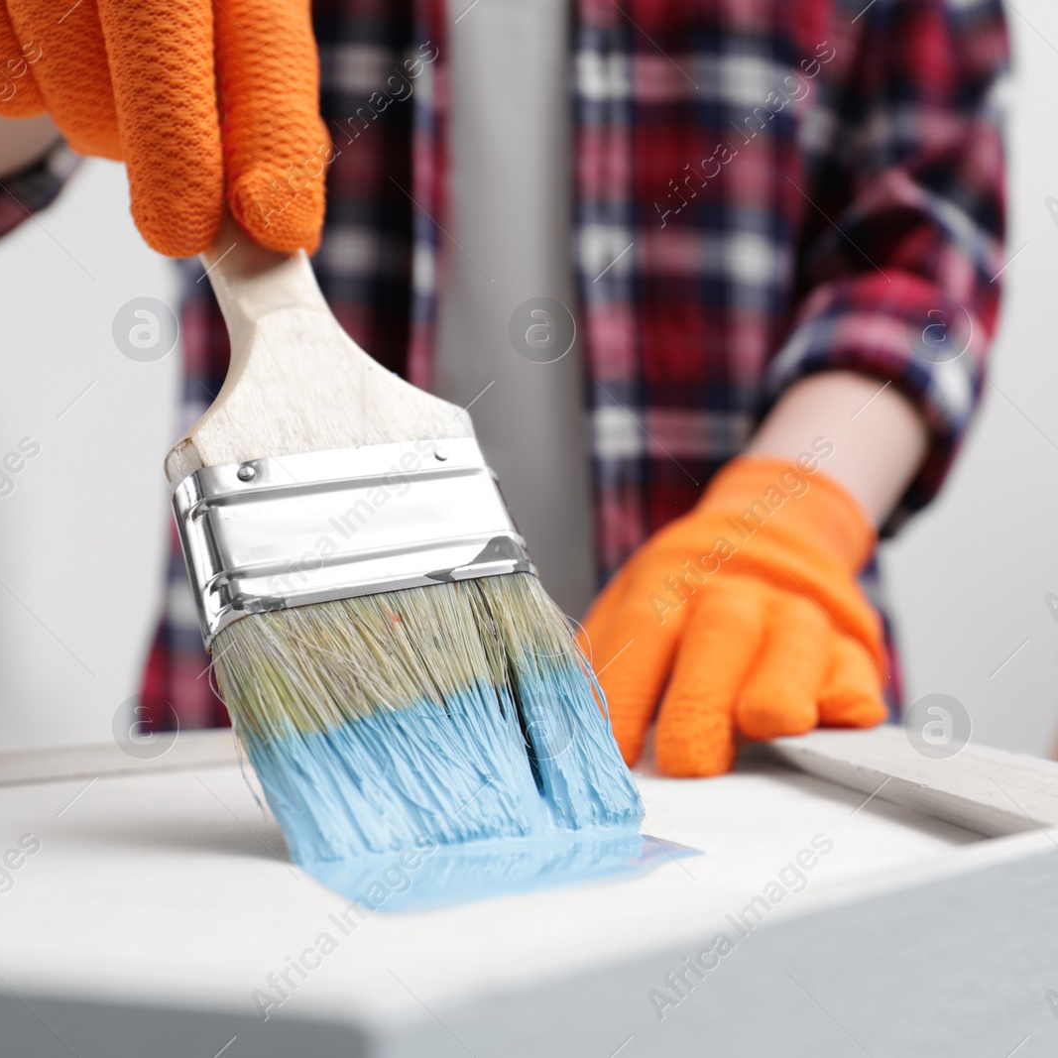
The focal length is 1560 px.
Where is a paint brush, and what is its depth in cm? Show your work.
Position in the image: (376, 598)
Edges: (205, 256), (495, 836)
Apparent size = √((495 - 205)² + (836 - 256)²) = 648 px
Real size ≈ 13.3 cm
Distance from the camera = focal length · real size / apparent size = 1560 · 13.3 / 648 = 32.0 cm
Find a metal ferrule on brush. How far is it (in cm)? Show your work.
Position in the image: (341, 527)
Edges: (182, 542), (507, 508)
Apparent size = √((507 - 182)² + (542 - 508)²) = 327 px
Real size ≈ 6.6 cm
Distance from the camera = focal length · real size / apparent size = 1560 · 6.6 / 327 = 31.5 cm
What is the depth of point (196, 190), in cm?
34.0
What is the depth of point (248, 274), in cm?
35.2
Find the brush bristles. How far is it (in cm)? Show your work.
Position in the image: (422, 719)
Edges: (222, 693), (613, 738)
Apparent size = √((613 - 222)² + (738 - 693)²) = 394 px
Real size ≈ 8.0 cm
Distance from the camera = focal length · real size / apparent size = 1560 · 8.0 / 394 = 31.7 cm
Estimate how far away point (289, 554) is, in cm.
30.9
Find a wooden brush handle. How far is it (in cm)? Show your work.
Position in the image: (295, 372)
Edges: (203, 280), (473, 435)
Apparent size = √((473 - 203)² + (435 - 280)²) = 311 px
Real size ≈ 6.7 cm
Distance from the camera = focal length · real size / apparent size = 1560 · 6.7 / 311 = 33.6 cm
